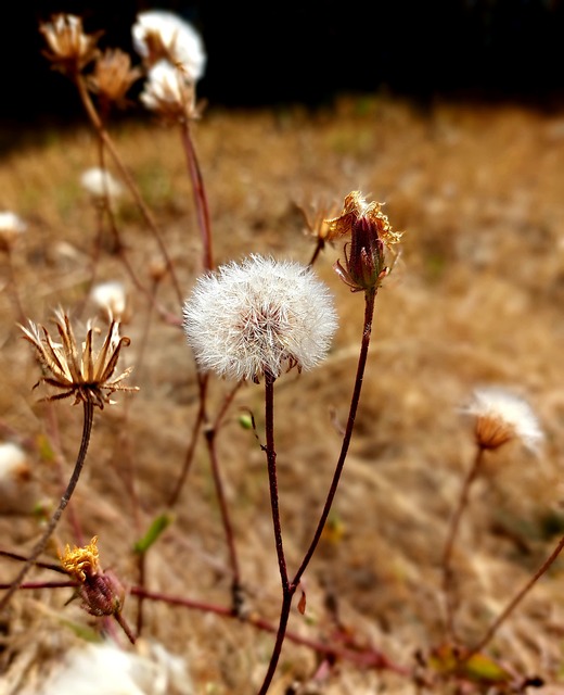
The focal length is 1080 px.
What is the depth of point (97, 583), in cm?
22.3
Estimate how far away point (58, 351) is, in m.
0.213
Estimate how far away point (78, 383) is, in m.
0.212
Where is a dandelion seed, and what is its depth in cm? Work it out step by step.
Location: (259, 319)
Edge pixels: (183, 326), (334, 312)
Apparent span = √((334 - 183)² + (326 - 312)²) = 152 px
Real span ≈ 3.1 cm
Distance from the camera = focal length · real span / apparent span = 1080 · 3.1 / 152 = 22.0 cm
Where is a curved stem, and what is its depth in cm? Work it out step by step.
Location: (346, 437)
Edge pixels: (296, 584), (374, 289)
Apparent span = √((374 - 296)² + (584 - 289)²) = 305 px
Real span ≈ 6.0 cm
Distance from the camera = focal length · real span / apparent span = 1080 · 6.0 / 305 = 21.2 cm
